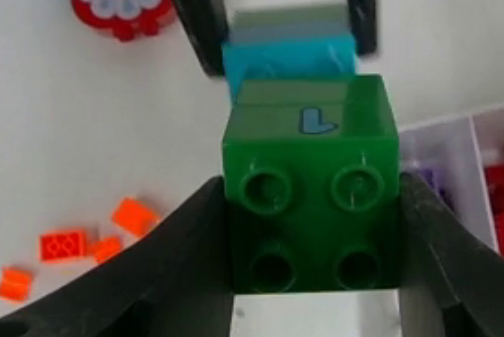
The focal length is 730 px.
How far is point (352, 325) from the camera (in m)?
0.412
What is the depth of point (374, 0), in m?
0.175
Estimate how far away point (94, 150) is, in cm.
43.3
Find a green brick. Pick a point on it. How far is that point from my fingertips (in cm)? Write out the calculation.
Where the fingertips would meet: pixel (318, 193), depth ≈ 14.9 cm
Green brick: pixel (309, 148), depth ≈ 12.8 cm
Forward = object depth - fingertip depth = 12.8 - 14.9 = -2.1 cm
Right of the fingertips ≈ -0.1 cm
Down from the fingertips ≈ -1.1 cm
Straight-line distance = √(forward² + right² + down²) = √((-2.1)² + (-0.1)² + (-1.1)²) = 2.4 cm
